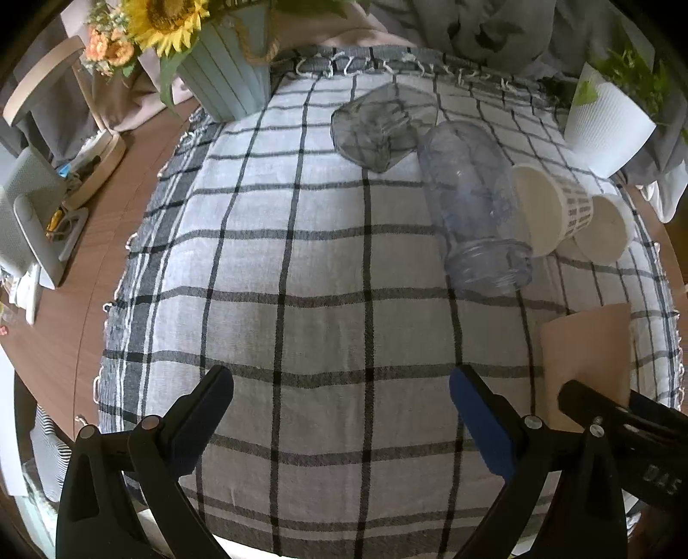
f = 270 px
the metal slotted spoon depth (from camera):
Metal slotted spoon not found.
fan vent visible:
No.
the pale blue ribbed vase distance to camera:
22 cm.
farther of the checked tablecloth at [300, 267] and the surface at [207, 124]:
The surface at [207, 124].
